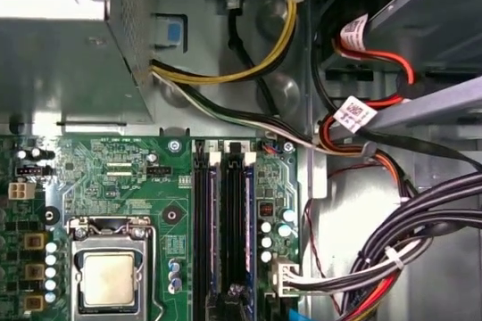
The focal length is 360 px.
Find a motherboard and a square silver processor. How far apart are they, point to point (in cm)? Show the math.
Motherboard: pixel (65, 245), depth ≈ 21.5 cm
Square silver processor: pixel (107, 284), depth ≈ 21.2 cm
Gap across the image ≈ 3.5 cm
Depth gap = 21.5 − 21.2 = 0.3 cm
Distance = √(gap across the image² + depth gap²) = √(3.5² + 0.3²) = 3.5 cm
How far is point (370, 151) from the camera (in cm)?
20.0
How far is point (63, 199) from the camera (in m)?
0.218
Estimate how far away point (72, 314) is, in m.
0.210
